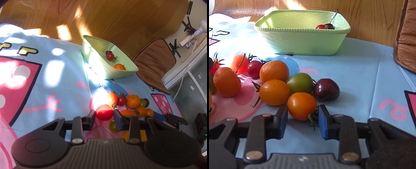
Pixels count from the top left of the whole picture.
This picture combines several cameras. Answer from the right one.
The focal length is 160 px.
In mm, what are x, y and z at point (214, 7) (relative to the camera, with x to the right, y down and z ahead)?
(-422, -326, 556)

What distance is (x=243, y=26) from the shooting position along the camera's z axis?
417mm

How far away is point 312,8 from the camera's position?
0.422 metres

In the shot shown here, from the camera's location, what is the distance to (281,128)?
0.100m

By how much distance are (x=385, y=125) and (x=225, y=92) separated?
6.94 inches

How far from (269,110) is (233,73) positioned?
0.064 metres

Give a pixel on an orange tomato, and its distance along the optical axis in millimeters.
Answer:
[302, 106], 143 millimeters

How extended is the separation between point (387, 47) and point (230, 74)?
0.328 metres

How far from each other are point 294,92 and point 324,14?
0.913 ft

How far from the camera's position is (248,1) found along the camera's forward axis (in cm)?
48.7

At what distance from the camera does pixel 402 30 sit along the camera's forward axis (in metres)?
0.341

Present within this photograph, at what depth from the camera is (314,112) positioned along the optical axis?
0.480 ft

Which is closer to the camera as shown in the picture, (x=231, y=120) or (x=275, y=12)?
(x=231, y=120)

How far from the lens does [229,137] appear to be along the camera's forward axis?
0.232 feet

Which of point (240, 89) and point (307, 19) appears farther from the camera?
point (307, 19)

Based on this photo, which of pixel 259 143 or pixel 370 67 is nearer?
pixel 259 143

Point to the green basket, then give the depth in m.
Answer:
(303,43), 0.267 m

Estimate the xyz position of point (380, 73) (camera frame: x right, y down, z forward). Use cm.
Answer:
(10.9, -1.5, 24.6)

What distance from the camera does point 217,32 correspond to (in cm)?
39.6
